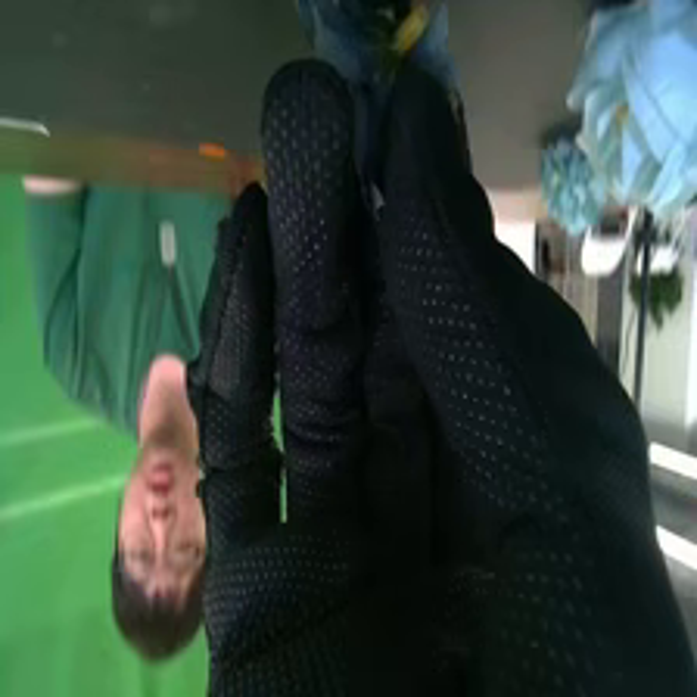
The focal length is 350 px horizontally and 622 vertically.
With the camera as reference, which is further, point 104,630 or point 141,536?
point 104,630

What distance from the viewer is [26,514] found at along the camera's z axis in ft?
3.207

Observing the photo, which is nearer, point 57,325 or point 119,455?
point 57,325

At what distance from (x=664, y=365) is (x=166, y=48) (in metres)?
5.111

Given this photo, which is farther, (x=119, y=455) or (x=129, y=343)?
(x=119, y=455)

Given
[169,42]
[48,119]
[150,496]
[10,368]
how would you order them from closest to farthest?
[169,42]
[48,119]
[150,496]
[10,368]

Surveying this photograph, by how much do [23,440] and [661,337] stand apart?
203.42 inches

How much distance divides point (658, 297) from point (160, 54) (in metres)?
5.017

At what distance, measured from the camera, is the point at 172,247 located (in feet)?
2.026

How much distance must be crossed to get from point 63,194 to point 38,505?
711 mm

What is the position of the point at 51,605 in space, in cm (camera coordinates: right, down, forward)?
(-88.3, 42.8, 102.4)

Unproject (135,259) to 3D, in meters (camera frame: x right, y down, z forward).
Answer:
(-0.373, -0.084, 0.601)

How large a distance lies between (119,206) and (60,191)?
0.278ft

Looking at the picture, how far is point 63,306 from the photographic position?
0.592m

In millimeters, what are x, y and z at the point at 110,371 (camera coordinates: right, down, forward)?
(-416, 25, 601)

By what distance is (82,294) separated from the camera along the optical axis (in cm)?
59.3

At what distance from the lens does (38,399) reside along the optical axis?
977mm

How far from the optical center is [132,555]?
0.590 m

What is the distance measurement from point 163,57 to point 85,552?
1252mm

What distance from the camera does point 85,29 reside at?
123mm

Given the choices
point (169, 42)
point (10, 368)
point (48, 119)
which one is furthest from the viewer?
point (10, 368)

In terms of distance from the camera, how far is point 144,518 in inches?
23.21

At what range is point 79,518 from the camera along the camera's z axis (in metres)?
1.045
